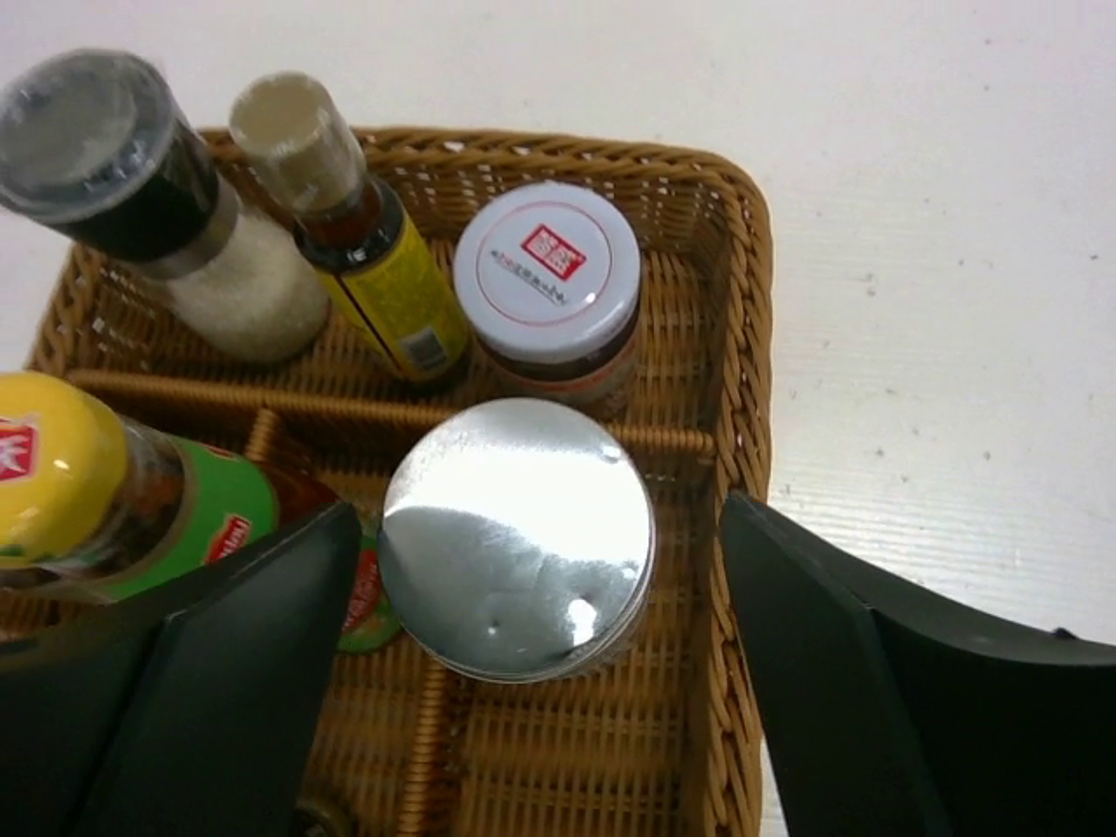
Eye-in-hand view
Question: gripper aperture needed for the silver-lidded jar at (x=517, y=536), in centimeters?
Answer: 5.6 centimeters.

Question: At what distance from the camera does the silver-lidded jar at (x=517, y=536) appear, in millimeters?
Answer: 139 millimeters.

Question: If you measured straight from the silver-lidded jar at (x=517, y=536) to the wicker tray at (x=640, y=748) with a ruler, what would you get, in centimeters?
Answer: 16.2 centimeters.

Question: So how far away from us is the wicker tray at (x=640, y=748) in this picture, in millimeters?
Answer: 259 millimeters.

